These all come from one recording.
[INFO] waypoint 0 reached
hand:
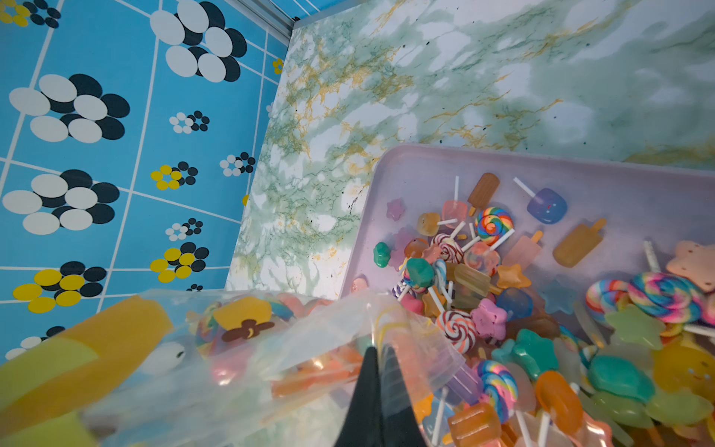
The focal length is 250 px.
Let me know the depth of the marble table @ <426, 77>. The camera is separated from the marble table @ <426, 77> by 0.267 m.
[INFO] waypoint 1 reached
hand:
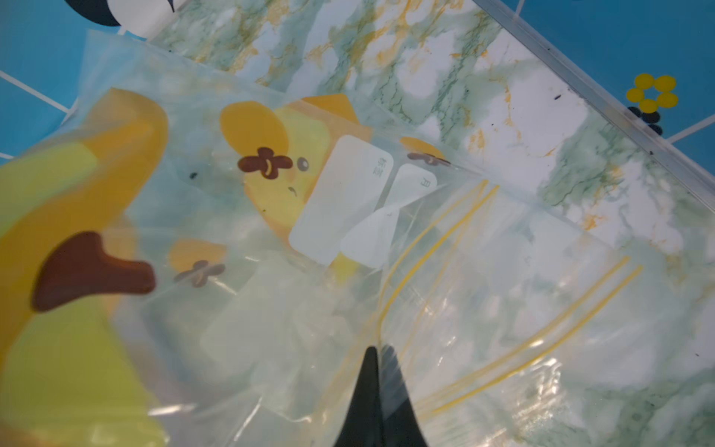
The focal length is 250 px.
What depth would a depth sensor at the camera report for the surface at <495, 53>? The z-distance from the camera to the surface at <495, 53> is 0.202 m.
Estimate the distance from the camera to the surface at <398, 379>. Measured from the camera, the surface at <398, 379> is 0.076 m away.
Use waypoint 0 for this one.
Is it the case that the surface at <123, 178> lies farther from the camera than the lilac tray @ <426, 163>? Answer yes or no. yes
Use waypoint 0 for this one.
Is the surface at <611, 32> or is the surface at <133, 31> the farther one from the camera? From the camera's viewpoint, the farther of the surface at <611, 32> and the surface at <133, 31> is the surface at <133, 31>.
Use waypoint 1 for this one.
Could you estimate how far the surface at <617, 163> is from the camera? The distance from the camera to the surface at <617, 163> comes out to 0.176 m.
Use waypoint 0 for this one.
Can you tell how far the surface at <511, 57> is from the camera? Looking through the camera, the surface at <511, 57> is about 0.215 m away.
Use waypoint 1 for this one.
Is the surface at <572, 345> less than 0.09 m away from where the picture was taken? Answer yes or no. no
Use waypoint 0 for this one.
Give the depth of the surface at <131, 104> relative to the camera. The camera is separated from the surface at <131, 104> by 0.426 m.
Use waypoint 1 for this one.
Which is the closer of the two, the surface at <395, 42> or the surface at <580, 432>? The surface at <395, 42> and the surface at <580, 432> differ in depth, and the closer of them is the surface at <580, 432>.
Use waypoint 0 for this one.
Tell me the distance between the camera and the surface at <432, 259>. Along the camera's viewing axis, the surface at <432, 259> is 0.201 m out.
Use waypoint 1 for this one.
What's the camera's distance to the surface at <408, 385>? The z-distance from the camera to the surface at <408, 385> is 0.173 m.
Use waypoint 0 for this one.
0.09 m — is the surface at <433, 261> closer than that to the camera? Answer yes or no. no
